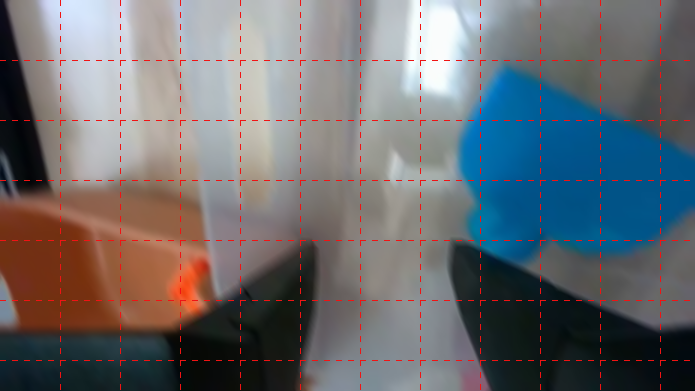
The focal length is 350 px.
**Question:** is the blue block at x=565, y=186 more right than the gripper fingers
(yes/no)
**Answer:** yes

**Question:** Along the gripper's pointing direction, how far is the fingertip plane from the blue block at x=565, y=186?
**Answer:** 0.2 in

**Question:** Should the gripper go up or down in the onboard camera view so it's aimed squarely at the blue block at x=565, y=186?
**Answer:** up

